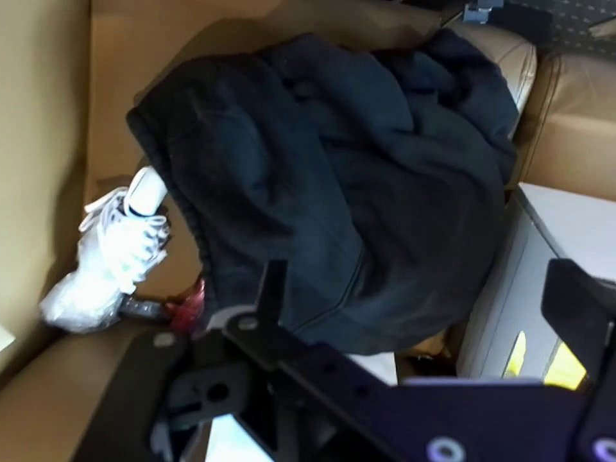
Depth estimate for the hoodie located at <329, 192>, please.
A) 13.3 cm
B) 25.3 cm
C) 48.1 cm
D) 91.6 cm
C
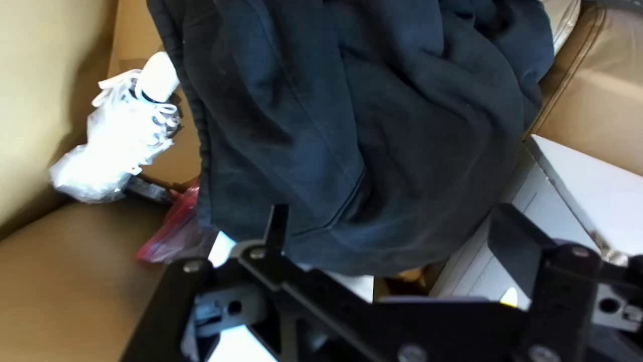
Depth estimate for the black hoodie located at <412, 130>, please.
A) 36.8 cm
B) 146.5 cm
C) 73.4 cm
A
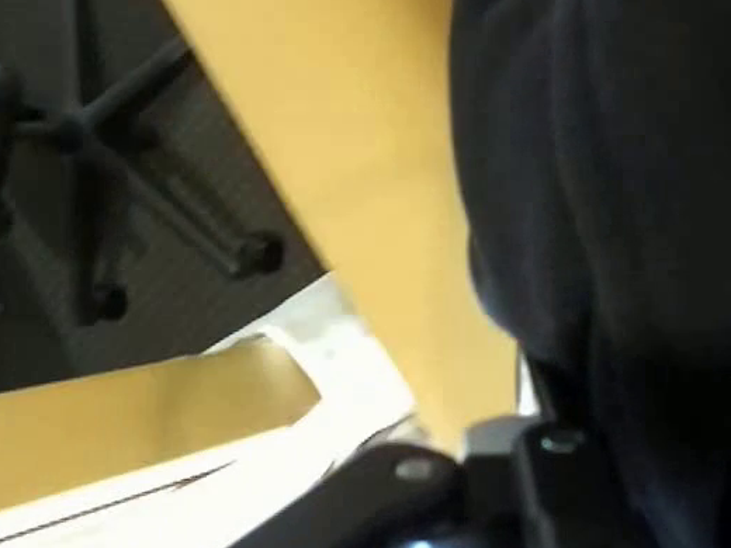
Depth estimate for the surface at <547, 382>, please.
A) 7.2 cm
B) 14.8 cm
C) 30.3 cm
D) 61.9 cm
B
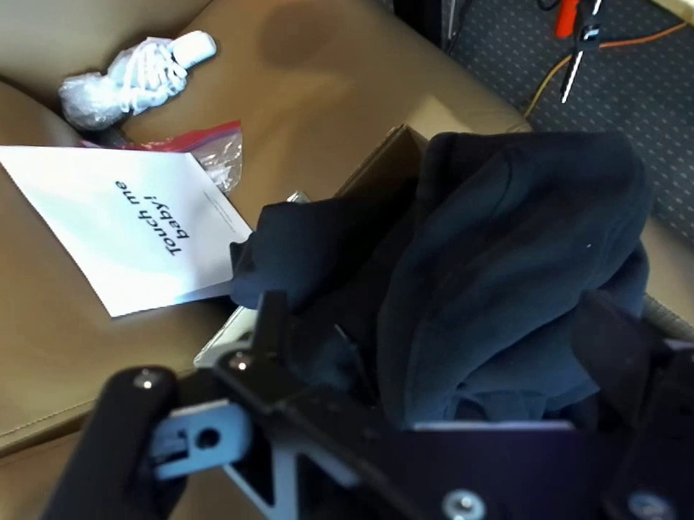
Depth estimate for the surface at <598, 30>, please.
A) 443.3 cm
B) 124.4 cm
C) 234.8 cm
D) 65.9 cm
B
